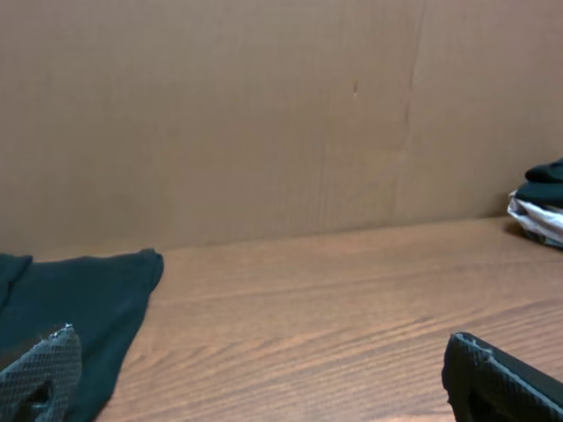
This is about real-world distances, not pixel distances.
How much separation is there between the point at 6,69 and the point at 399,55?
21.30 inches

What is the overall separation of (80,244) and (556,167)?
78.3 cm

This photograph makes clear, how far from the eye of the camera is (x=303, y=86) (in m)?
0.562

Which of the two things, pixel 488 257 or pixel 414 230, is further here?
pixel 414 230

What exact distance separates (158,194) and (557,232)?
62.6cm

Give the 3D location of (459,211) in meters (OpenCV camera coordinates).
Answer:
(0.341, 0.001, 0.746)

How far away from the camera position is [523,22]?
2.034ft

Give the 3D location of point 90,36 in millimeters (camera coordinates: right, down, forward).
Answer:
(-240, -220, 466)

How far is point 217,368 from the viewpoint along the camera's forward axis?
1.229 feet

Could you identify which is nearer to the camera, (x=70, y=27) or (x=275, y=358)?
(x=275, y=358)

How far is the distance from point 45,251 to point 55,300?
0.511 ft

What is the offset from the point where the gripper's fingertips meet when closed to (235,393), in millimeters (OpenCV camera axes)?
(-38, 134, 252)

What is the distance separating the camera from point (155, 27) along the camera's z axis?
48.1 cm

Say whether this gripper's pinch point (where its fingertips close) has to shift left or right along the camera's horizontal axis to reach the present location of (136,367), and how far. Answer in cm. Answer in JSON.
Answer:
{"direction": "left", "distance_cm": 14.0}

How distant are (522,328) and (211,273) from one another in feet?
1.282

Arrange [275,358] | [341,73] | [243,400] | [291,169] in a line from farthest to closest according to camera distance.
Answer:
[291,169], [341,73], [275,358], [243,400]

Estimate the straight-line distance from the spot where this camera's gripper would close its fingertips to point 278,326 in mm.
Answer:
356

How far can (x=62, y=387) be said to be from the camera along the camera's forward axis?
3.37 inches

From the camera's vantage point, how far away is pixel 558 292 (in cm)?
51.2

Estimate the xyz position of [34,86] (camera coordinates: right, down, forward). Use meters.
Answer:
(-0.317, -0.161, 0.472)

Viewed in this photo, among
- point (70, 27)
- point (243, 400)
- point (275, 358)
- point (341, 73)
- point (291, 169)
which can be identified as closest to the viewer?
point (243, 400)

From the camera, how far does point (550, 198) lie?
0.612 meters

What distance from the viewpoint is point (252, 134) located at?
572 millimetres

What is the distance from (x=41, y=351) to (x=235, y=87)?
0.504 metres

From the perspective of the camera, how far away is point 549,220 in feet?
2.020

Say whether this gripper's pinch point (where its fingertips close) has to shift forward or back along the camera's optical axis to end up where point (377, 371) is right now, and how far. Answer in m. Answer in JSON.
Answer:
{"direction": "forward", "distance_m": 0.281}
